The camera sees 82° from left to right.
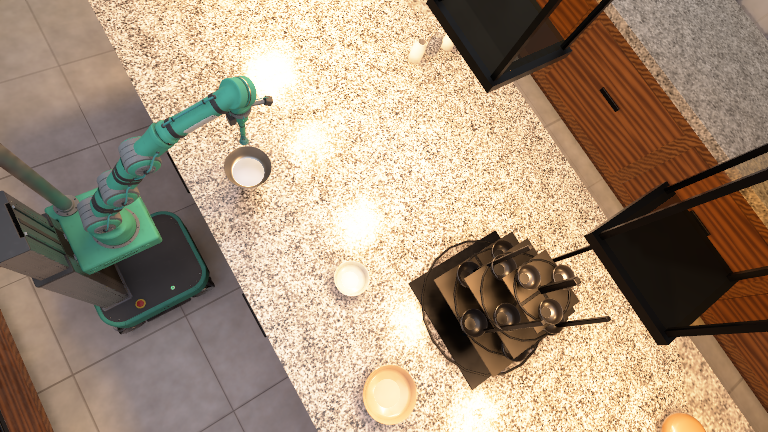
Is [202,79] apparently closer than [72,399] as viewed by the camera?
Yes

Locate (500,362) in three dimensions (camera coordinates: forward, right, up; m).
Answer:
(1.745, 0.463, -0.582)

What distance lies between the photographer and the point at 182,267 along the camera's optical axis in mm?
2355

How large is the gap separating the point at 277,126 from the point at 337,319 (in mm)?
914

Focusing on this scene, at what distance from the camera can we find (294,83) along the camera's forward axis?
6.923 feet

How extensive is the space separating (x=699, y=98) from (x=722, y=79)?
0.980 feet

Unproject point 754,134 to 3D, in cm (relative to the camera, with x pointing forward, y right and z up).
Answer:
(279.5, 235.7, 51.9)

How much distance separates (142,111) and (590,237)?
2.806 metres

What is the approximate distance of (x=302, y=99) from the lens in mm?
2094

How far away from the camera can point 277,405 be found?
8.194 ft

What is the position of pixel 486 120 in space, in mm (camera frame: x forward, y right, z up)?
(2319, 541, 504)

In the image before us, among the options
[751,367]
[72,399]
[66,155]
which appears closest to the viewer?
[72,399]

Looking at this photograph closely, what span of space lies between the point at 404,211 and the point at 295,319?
68.5 centimetres

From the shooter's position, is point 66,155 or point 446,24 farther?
point 66,155

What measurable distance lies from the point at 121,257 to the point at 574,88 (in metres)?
3.209

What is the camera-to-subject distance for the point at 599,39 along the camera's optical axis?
3.038m

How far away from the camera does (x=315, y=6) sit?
227.8 cm

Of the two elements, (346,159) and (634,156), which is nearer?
(346,159)

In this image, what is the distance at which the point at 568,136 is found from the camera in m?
3.621

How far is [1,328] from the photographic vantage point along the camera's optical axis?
7.123ft

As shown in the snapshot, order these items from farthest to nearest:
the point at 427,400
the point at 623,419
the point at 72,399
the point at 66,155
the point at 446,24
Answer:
the point at 66,155, the point at 72,399, the point at 623,419, the point at 427,400, the point at 446,24

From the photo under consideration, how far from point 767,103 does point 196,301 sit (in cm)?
386.7

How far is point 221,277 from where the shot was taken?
2.635 metres
